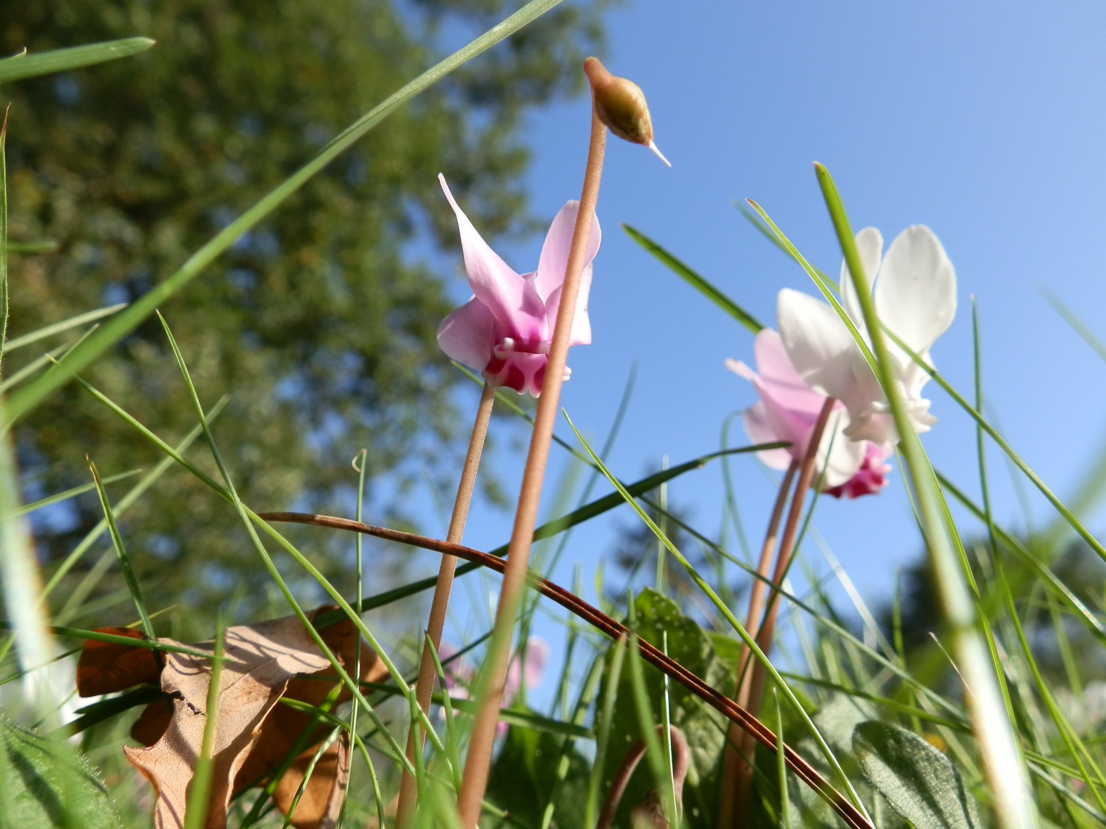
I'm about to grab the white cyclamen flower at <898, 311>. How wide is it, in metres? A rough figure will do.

0.02 metres

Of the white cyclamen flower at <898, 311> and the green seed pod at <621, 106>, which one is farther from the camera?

The white cyclamen flower

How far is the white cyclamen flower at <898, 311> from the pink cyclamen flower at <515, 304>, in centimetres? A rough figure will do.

6 centimetres

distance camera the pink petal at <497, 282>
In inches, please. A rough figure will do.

4 inches

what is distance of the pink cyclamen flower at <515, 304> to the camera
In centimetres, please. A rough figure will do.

11 centimetres

